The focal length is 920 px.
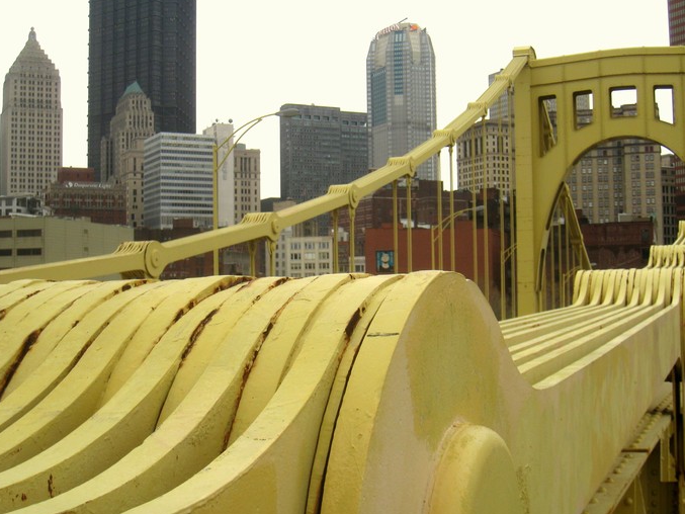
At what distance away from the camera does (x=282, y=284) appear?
113 inches

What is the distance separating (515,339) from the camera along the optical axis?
198 inches

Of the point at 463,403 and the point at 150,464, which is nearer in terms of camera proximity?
the point at 150,464

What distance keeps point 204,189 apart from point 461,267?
123 ft

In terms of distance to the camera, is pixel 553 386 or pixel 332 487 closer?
pixel 332 487

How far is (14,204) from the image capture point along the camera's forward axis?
63.4 metres

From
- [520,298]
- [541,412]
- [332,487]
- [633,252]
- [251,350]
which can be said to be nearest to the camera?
[332,487]

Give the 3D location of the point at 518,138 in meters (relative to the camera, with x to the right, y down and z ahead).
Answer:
(4.29, -2.90, 22.37)

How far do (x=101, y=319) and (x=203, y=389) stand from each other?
99 centimetres

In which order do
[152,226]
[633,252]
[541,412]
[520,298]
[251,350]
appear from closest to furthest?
[251,350], [541,412], [520,298], [633,252], [152,226]

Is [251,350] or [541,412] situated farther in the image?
[541,412]

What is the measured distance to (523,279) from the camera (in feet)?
71.8

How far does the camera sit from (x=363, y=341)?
7.09ft

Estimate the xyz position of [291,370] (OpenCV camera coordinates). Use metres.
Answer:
(-0.12, 0.27, 2.17)

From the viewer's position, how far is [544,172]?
73.3 feet

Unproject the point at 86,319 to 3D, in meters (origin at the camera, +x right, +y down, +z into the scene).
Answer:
(-0.89, 0.22, 3.19)

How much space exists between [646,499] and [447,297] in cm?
695

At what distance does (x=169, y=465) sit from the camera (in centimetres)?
207

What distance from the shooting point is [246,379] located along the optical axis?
2.32 m

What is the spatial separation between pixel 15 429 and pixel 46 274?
360 centimetres

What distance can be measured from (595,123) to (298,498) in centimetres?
2087

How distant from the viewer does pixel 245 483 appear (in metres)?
1.82

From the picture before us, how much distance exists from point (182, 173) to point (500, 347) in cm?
7046
